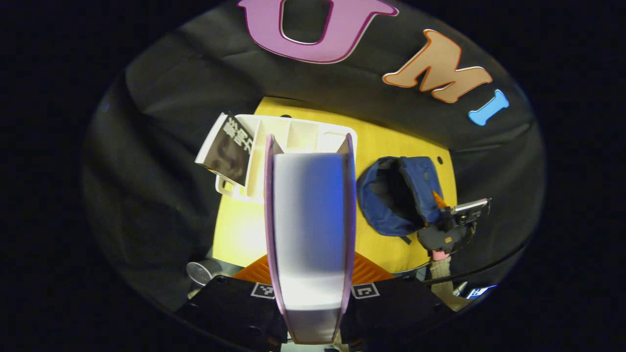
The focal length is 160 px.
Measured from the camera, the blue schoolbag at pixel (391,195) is 53.3 cm away.
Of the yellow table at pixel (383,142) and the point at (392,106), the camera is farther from the yellow table at pixel (383,142).
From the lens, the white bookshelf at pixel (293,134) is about 43.9 cm away.
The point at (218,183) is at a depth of 35.8 cm.
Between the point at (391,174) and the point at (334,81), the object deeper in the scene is the point at (391,174).
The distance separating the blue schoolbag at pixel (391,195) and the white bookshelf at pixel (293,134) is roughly 42.4 cm.
